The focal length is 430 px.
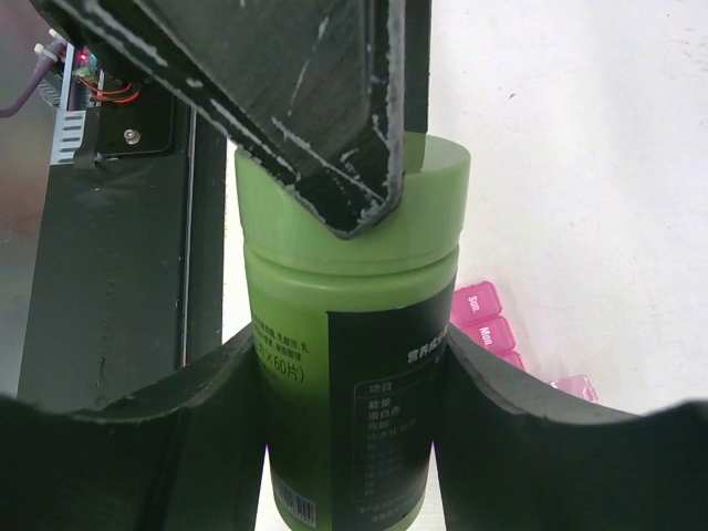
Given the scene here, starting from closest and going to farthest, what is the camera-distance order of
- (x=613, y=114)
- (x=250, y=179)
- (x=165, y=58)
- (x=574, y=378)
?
1. (x=165, y=58)
2. (x=250, y=179)
3. (x=574, y=378)
4. (x=613, y=114)

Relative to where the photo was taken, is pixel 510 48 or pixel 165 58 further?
pixel 510 48

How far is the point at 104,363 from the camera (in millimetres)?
351

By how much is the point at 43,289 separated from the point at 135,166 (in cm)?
13.3

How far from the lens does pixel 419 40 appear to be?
116 millimetres

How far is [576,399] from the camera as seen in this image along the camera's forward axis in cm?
7.7

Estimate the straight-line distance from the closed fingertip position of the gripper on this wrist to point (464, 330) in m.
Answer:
0.204

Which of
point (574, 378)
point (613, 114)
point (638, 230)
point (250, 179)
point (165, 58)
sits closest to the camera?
point (165, 58)

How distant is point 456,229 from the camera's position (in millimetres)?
89

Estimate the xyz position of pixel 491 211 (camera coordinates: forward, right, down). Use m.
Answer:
(0.379, 0.120, -0.052)

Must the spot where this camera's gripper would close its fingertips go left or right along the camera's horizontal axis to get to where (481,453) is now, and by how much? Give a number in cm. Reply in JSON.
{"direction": "right", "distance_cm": 2.6}

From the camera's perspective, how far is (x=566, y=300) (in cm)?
35.8

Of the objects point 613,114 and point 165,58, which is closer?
point 165,58

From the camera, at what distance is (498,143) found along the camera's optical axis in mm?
395

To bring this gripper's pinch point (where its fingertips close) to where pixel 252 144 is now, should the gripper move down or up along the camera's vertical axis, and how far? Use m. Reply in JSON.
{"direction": "up", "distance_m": 0.036}

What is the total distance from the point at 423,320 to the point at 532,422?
0.035 meters

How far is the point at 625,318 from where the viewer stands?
0.352m

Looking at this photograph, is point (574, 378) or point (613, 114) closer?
point (574, 378)

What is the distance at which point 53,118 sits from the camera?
0.413 meters

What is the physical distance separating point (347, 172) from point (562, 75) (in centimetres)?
43.4

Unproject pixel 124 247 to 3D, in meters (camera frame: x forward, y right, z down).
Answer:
(0.376, -0.202, -0.021)

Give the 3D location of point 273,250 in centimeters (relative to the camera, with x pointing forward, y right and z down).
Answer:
(8.3, -1.6, -0.4)

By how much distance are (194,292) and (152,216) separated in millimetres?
81

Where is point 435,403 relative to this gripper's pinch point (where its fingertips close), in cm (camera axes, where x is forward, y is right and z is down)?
(-3.7, 2.2, 1.7)

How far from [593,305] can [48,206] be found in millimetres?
485

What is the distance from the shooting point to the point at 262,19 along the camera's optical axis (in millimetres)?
55

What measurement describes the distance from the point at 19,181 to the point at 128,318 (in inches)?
6.85
